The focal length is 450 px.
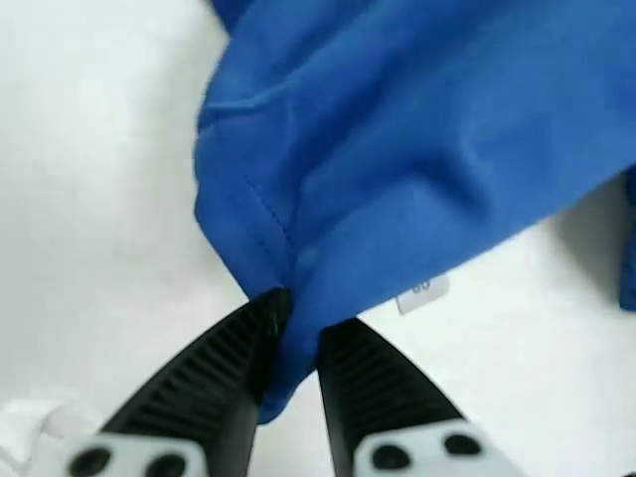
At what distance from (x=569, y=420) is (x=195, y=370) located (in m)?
0.19

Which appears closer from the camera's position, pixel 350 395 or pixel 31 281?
pixel 350 395

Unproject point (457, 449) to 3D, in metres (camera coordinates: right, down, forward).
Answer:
(0.024, 0.036, 0.077)

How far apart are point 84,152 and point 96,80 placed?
0.03 meters

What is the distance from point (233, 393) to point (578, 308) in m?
0.16

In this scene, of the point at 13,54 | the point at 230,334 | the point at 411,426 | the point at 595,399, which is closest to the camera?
the point at 411,426

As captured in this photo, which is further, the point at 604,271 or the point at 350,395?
the point at 604,271

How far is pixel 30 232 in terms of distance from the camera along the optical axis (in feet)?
0.59

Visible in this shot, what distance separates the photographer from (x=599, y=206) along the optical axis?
171 millimetres

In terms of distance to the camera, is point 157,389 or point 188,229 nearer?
point 157,389

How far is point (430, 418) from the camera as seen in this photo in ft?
0.27

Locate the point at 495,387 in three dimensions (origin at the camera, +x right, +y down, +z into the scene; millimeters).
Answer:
(81, 67, 205)

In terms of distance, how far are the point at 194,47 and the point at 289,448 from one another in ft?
0.61

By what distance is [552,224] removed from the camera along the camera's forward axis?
17.4 centimetres

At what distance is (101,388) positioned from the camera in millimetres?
211

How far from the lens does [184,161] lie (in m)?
0.17

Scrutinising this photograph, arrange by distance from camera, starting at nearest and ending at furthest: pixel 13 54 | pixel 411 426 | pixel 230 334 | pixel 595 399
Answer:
pixel 411 426
pixel 230 334
pixel 13 54
pixel 595 399

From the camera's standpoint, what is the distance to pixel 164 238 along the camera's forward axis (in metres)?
0.18

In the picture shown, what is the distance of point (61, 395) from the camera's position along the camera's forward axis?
0.21 meters

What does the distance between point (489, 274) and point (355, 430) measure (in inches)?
4.71

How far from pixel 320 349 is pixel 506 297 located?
0.11 m

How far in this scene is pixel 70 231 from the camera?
7.10 inches

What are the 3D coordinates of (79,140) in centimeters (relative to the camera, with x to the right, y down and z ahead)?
(-8.8, -3.6, 16.6)
